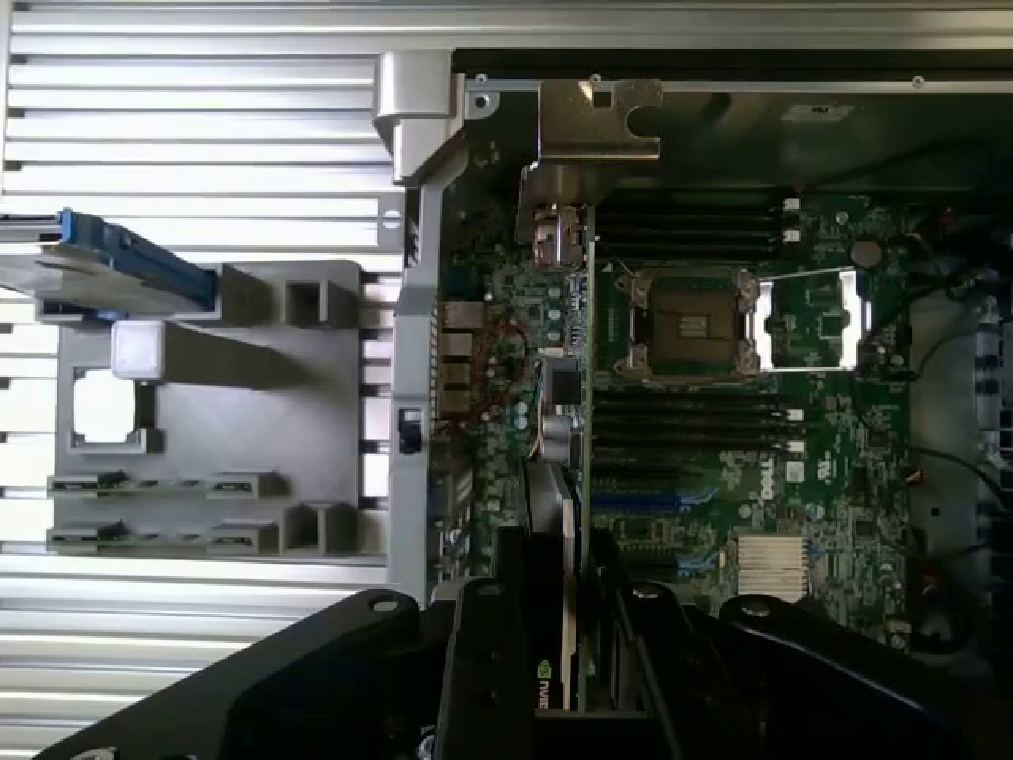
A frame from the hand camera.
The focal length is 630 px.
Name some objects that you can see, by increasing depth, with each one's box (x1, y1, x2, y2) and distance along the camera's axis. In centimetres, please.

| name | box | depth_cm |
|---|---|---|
| silver chipset heatsink | [738, 534, 809, 603] | 39.5 |
| green motherboard | [438, 195, 912, 648] | 40.3 |
| black memory slot | [595, 394, 790, 420] | 40.4 |
| black memory slot | [594, 416, 806, 440] | 40.6 |
| black memory slot | [595, 405, 783, 428] | 40.7 |
| black memory slot | [595, 386, 790, 404] | 40.8 |

